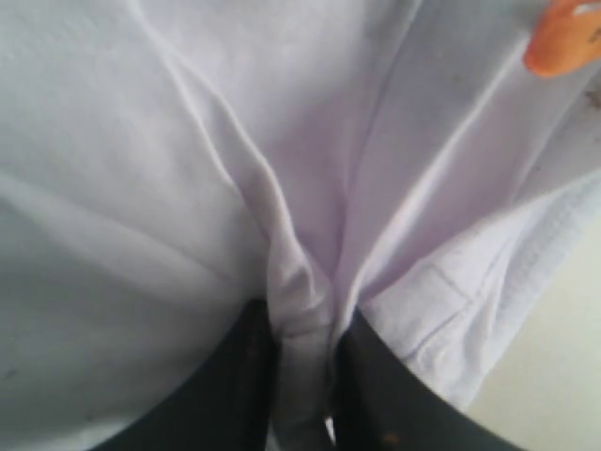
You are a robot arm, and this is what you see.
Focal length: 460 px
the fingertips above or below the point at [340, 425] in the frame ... Above
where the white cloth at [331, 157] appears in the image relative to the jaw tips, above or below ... Above
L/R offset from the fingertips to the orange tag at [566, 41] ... Right 0.06 m
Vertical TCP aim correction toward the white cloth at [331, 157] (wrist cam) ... Up
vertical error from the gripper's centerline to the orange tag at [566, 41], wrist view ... Up 0.07 m
